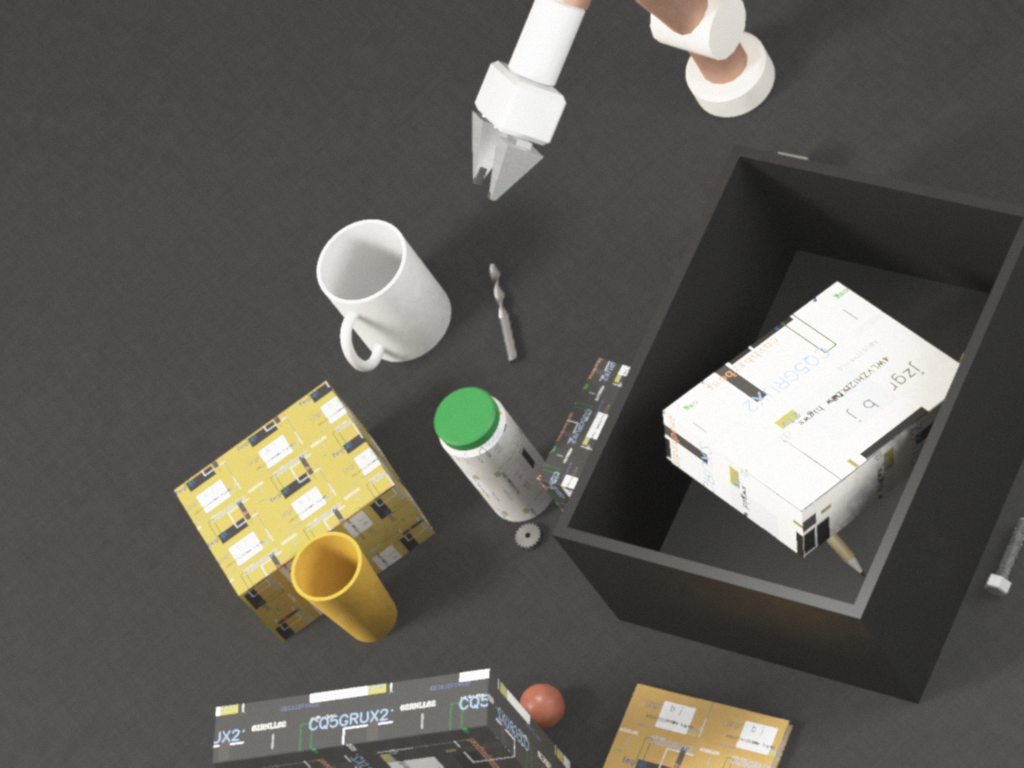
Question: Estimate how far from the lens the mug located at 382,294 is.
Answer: 3.9 m.

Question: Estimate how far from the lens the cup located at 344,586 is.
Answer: 3.9 m.

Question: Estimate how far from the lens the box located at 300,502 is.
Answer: 3.9 m.

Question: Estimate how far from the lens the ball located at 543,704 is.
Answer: 3.7 m.

